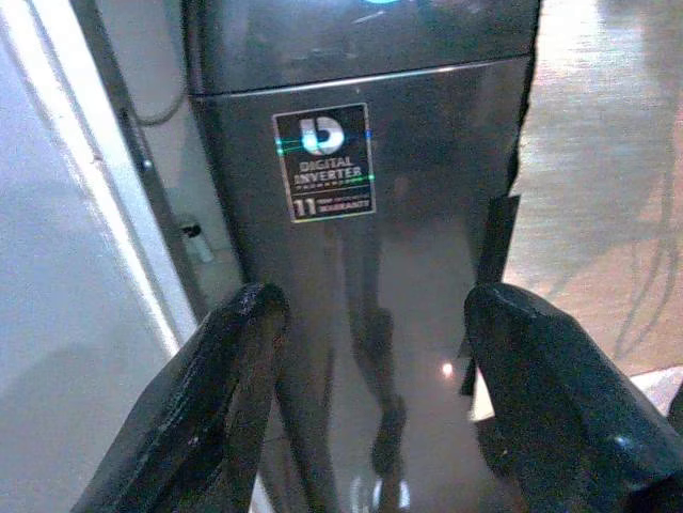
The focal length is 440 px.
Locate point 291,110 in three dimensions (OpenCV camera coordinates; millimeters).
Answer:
(-28, -77, 225)

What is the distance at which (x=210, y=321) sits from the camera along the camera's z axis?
0.254 feet

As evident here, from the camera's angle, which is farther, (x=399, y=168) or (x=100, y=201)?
(x=399, y=168)

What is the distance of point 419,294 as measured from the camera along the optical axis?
295 mm

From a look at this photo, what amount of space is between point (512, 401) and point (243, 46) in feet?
0.666

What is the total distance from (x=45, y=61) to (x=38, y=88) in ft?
0.034

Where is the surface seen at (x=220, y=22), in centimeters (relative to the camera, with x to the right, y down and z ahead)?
(-6.1, -11.4, 20.8)

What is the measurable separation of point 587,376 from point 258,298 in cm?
5.7

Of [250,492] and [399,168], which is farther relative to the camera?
[399,168]

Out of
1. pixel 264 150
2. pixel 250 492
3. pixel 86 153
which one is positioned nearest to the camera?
pixel 250 492

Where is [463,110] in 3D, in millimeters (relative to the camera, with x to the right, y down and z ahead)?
(63, -80, 233)

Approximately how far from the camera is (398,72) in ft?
0.730

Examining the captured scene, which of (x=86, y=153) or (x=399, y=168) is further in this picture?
(x=399, y=168)

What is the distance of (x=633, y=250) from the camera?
0.272 m

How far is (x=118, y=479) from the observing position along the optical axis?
54 mm

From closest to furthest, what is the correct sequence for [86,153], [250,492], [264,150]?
[250,492] < [86,153] < [264,150]

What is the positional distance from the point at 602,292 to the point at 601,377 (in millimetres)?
259

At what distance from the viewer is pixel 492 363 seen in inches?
3.55

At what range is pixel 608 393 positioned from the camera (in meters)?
0.061

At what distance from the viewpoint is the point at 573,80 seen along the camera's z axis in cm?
21.8

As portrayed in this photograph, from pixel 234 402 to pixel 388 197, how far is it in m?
0.201

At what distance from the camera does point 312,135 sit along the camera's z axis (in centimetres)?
23.2

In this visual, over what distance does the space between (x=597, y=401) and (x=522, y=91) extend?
20.9 centimetres
